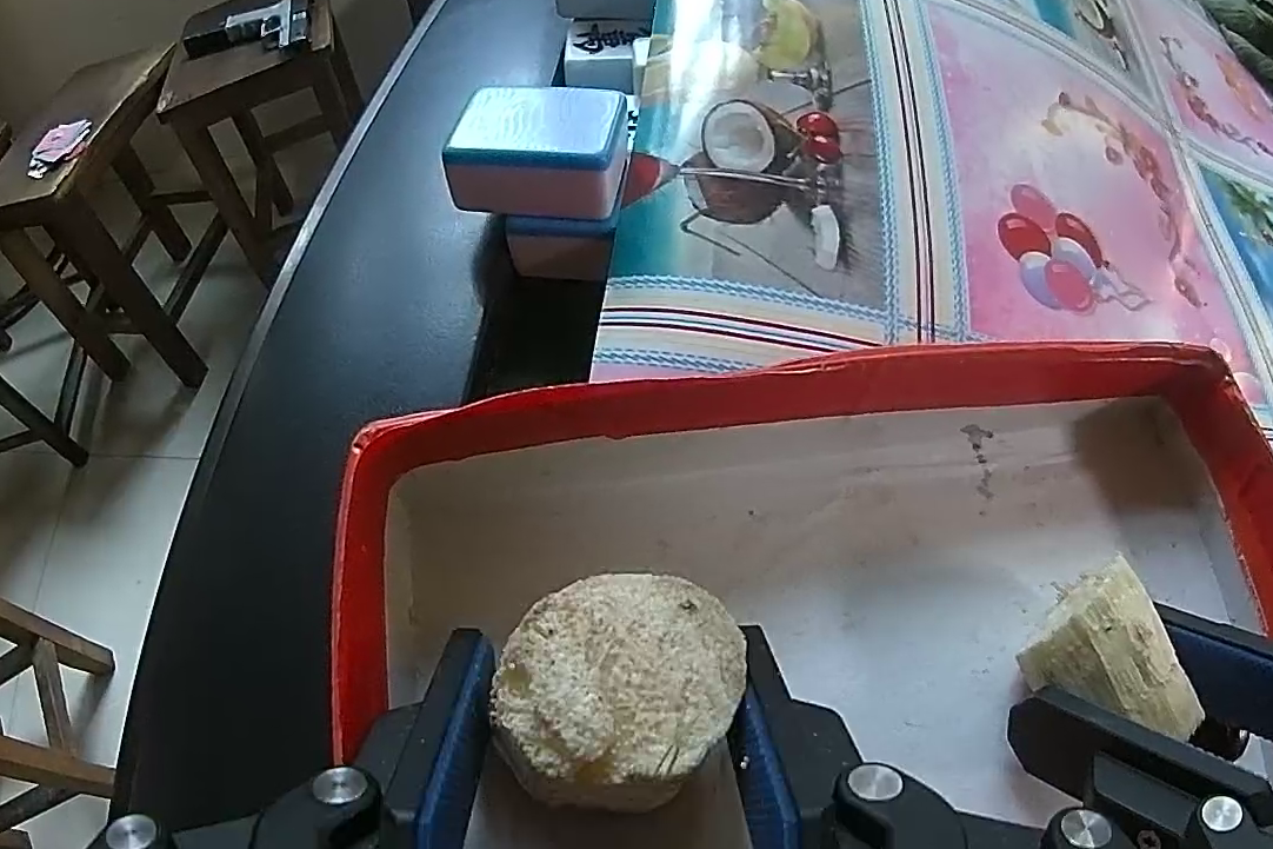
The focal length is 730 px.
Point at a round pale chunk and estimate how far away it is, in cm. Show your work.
Position in the image: (617, 684)
Endpoints: (493, 680), (738, 700)
Apparent size = √((738 - 493)² + (700 - 680)²) = 246 px
Physical size ≈ 3.6 cm
Distance from the camera = focal length · physical size / apparent size = 730 · 3.6 / 246 = 10.7 cm
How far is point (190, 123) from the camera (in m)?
0.793
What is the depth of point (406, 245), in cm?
19.1
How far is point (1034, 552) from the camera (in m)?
0.139
